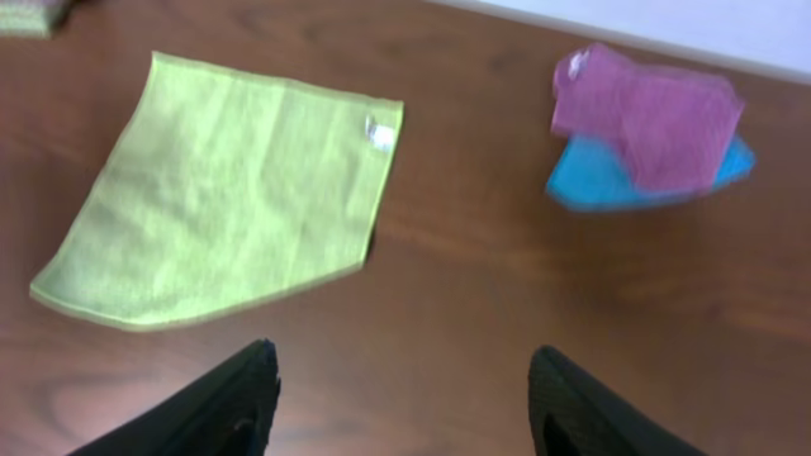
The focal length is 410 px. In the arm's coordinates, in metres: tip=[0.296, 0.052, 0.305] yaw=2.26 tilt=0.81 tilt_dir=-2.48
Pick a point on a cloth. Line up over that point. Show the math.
Cloth: at (223, 221)
Going straight down, the gripper lands at: (391, 386)
Offset right in the picture ≈ -0.180 m
Offset up in the picture ≈ 0.161 m
Picture right, in the arm's axes = (cos(yaw), sin(yaw)) = (cos(2.26), sin(2.26)) = (-0.636, 0.772)
Picture up, in the arm's axes = (-sin(yaw), cos(yaw)) = (-0.772, -0.636)
Move = offset right × picture right + offset up × picture up = -0.180 × (-0.636, 0.772) + 0.161 × (-0.772, -0.636) = (-0.010, -0.241) m
Goal = tip + move = (0.296, 0.052) + (-0.010, -0.241) = (0.286, -0.189) m
Length of the move = √((-0.010)² + (-0.241)²) = 0.241 m
Lined up to begin with (within 0.02 m)? 0.241 ≥ 0.02, so no
